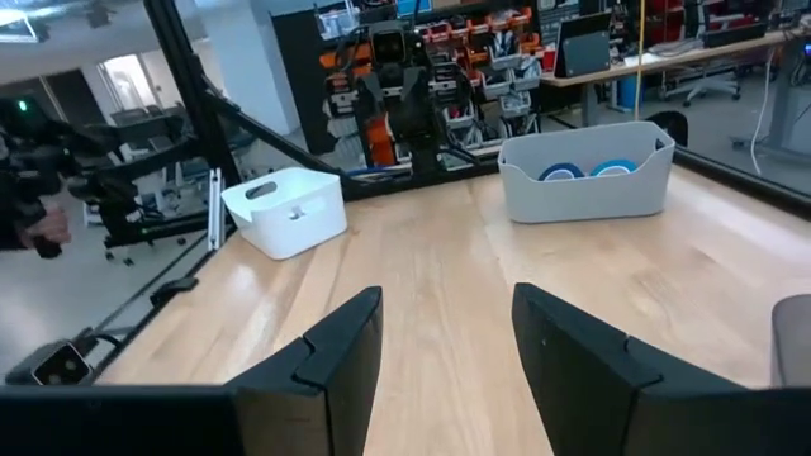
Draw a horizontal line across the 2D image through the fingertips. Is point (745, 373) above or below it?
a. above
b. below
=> b
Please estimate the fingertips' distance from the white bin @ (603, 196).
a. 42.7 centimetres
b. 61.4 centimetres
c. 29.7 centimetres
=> a
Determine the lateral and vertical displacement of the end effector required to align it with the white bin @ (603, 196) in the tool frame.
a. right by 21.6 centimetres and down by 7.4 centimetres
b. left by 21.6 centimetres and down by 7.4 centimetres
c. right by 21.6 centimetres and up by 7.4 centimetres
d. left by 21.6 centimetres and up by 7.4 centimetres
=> a
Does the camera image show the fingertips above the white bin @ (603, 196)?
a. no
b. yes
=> a
